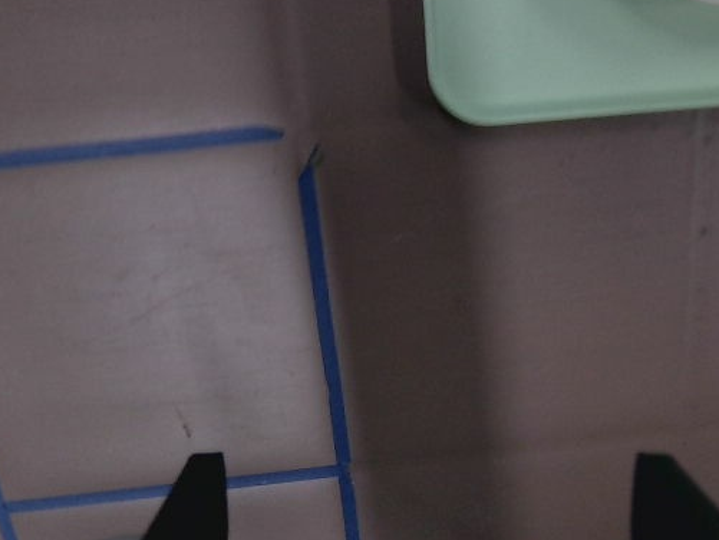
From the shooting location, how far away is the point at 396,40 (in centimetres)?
39.2

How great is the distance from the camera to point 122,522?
49.8 centimetres

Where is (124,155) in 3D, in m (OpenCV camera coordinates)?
(-0.145, -0.070, 0.409)

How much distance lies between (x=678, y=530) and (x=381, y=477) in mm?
381

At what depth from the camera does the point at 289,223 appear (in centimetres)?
42.6

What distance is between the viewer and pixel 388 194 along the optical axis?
42.1 cm

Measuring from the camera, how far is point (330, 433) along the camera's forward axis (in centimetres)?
47.6

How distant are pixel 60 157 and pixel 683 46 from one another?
1.254 ft

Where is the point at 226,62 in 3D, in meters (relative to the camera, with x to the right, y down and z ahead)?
(-0.079, -0.123, 0.393)

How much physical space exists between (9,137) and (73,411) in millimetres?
191

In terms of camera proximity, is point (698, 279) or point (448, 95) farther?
point (698, 279)

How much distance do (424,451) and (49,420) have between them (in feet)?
0.871

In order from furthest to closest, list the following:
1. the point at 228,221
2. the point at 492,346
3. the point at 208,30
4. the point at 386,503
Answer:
the point at 386,503
the point at 492,346
the point at 228,221
the point at 208,30

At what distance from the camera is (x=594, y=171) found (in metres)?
0.420

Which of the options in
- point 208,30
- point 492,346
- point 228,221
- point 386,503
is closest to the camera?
point 208,30

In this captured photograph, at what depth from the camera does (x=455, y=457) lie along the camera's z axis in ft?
1.592

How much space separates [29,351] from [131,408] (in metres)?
0.078

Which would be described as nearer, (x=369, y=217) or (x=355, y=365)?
(x=369, y=217)

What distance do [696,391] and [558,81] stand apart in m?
0.243

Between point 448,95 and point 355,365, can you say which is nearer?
point 448,95

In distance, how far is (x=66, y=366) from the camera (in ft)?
1.494

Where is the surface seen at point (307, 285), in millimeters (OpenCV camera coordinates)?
(-34, 10, 439)

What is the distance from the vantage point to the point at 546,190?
42.3cm
